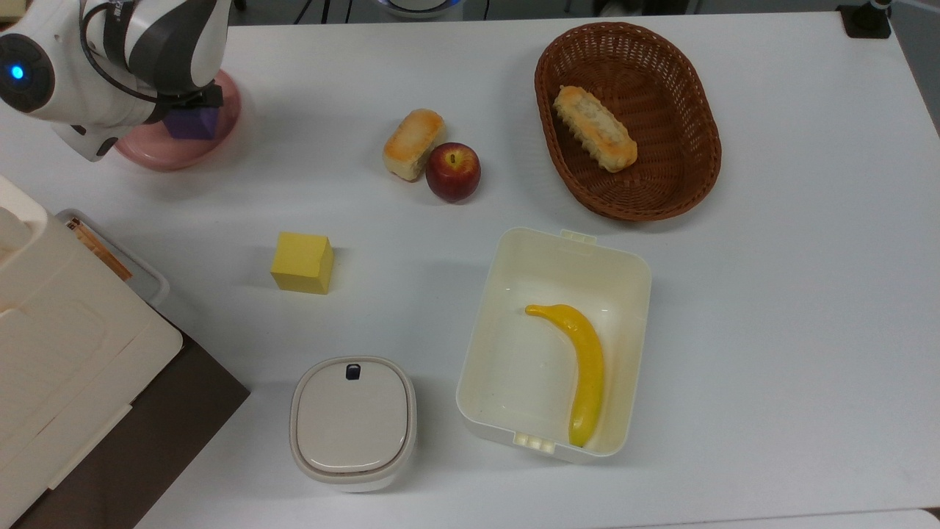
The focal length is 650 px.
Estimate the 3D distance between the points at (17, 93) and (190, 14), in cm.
17.5
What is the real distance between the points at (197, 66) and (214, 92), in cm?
23.4
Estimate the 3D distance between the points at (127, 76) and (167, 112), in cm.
11.1
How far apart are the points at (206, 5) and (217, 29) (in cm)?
2.5
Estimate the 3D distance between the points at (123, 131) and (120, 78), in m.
0.08
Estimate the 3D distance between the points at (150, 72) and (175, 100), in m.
0.20
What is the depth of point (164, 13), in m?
0.62
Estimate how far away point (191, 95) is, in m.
0.85
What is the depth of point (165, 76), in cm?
64.5
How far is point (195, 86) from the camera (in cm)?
67.4
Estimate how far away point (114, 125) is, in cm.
73.9
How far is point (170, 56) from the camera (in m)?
0.63
